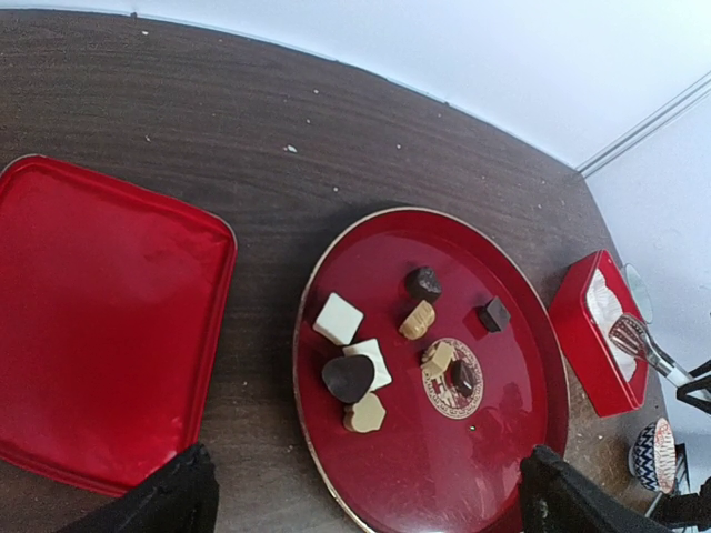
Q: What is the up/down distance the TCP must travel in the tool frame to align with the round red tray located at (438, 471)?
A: 155 mm down
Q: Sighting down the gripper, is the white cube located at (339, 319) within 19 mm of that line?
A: no
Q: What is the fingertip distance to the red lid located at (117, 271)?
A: around 197 mm
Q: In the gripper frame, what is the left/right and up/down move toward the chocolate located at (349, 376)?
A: 12 mm to the left and 67 mm down
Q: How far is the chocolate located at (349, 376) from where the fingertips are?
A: around 141 mm
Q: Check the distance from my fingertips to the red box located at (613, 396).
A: around 440 mm
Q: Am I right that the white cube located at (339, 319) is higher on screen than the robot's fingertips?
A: yes
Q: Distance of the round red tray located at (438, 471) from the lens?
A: around 257 mm
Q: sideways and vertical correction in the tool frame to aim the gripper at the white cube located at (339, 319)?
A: 20 mm to the left and 41 mm down
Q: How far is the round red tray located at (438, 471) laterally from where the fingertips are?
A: 54 mm to the right
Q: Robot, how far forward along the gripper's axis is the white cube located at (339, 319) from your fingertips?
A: around 152 mm
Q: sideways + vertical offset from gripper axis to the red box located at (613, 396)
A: 312 mm to the right and 209 mm down
